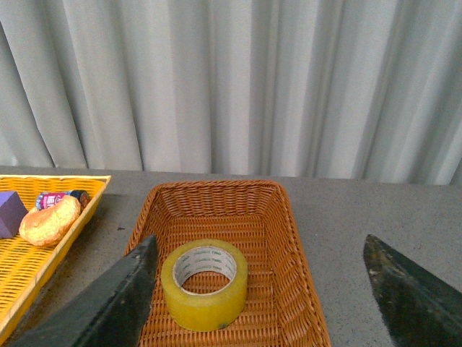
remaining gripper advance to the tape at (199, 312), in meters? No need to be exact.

0.13 m

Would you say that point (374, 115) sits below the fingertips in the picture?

no

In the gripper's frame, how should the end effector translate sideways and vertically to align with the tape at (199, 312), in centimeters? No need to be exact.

4 cm left; 22 cm down

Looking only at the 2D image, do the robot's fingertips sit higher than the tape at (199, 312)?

yes

